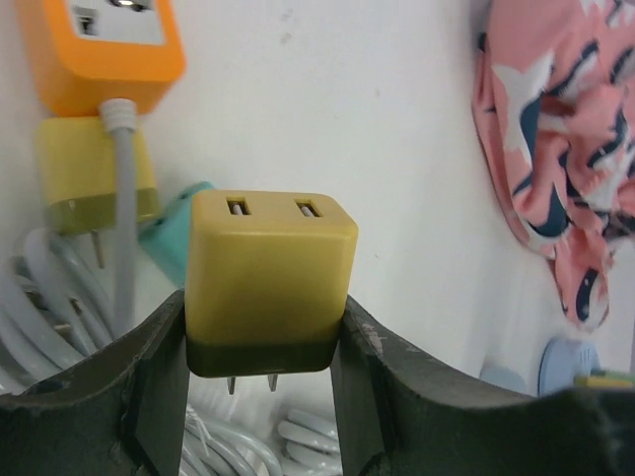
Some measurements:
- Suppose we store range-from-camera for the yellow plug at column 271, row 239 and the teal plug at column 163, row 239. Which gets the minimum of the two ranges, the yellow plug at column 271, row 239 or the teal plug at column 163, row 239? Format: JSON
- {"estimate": "the yellow plug"}
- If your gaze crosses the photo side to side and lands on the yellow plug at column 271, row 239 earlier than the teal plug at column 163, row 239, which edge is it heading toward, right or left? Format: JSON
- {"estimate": "left"}
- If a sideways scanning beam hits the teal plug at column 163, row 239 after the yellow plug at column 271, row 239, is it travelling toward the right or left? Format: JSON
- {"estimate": "left"}
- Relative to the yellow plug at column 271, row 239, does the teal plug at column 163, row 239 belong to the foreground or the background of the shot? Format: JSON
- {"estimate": "the background"}
